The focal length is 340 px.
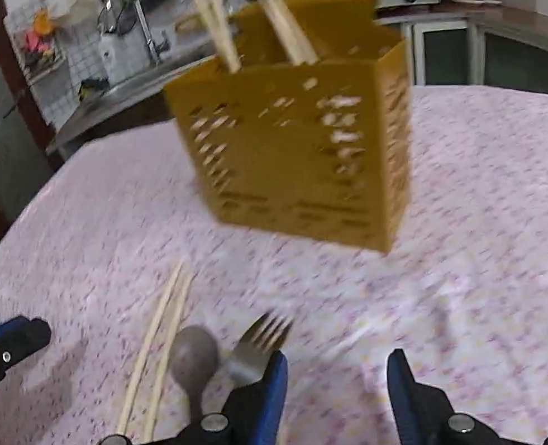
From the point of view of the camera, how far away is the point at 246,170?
9.35 inches

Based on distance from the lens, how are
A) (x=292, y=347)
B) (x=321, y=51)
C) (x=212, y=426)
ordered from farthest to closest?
(x=321, y=51) → (x=292, y=347) → (x=212, y=426)

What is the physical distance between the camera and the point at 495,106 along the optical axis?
1.139 feet

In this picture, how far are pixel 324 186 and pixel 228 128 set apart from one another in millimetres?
73

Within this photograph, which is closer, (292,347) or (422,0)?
(292,347)

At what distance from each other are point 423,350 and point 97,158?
0.569 meters

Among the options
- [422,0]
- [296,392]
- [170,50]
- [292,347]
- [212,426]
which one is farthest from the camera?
[170,50]

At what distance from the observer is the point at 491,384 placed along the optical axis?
0.135 m

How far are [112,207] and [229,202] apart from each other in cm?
18.9

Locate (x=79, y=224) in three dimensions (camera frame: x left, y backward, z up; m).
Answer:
(0.243, -0.380, 0.006)

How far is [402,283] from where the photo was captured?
0.657 feet

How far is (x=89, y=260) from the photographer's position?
31.5 centimetres

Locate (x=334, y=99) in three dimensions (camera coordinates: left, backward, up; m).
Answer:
(-0.030, -0.171, 0.065)

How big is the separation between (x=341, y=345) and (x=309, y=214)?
94 mm

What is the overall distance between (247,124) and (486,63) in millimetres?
1353

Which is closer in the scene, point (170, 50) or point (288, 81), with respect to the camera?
point (288, 81)

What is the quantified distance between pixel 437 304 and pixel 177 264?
19.5 cm

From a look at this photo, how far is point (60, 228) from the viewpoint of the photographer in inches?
15.43

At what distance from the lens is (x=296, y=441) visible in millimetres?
147

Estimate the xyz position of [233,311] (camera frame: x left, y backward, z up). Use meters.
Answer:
(0.028, -0.221, -0.057)

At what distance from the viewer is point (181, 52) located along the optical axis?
1.294m

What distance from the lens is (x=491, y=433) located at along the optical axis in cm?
5.7
